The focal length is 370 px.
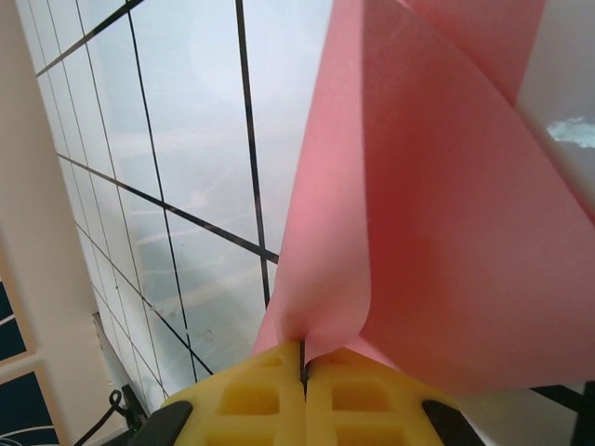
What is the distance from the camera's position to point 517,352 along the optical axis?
6.8 cm

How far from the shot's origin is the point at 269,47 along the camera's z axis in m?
0.104

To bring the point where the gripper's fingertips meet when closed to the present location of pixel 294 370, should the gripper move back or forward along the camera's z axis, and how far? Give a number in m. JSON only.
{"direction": "back", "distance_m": 0.019}

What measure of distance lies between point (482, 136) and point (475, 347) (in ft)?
0.137

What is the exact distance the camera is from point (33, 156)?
1.872 feet

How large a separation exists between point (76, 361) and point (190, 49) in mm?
750

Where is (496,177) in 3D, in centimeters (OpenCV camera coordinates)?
(3.4, -0.8, 6.1)

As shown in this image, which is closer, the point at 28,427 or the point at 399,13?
the point at 399,13

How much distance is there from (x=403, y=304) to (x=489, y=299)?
1.9cm

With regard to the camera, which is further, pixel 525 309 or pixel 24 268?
pixel 24 268

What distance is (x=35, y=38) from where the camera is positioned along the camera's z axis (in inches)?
15.87

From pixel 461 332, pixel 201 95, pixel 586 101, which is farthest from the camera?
pixel 201 95

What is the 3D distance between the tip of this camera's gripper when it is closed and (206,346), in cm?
13.8

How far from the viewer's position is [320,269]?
9.2 centimetres

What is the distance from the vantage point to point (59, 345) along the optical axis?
66.7cm

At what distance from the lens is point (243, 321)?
16.6 centimetres

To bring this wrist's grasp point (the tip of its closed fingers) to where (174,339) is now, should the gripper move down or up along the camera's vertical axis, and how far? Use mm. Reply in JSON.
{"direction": "down", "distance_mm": 48}

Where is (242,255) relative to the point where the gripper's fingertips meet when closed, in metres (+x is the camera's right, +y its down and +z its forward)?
(-0.024, -0.023, 0.057)

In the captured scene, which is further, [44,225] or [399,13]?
[44,225]

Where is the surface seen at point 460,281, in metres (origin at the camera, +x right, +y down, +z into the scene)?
(0.032, 0.011, 0.071)

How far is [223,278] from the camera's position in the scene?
0.170 meters

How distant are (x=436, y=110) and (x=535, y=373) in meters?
0.052

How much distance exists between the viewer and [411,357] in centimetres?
8.6

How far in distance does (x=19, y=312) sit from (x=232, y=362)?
0.611m

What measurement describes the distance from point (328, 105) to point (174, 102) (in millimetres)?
105

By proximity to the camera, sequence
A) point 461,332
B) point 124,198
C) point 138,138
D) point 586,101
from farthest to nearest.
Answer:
point 124,198 > point 138,138 > point 461,332 > point 586,101

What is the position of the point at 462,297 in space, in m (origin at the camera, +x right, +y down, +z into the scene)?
(0.033, 0.014, 0.072)
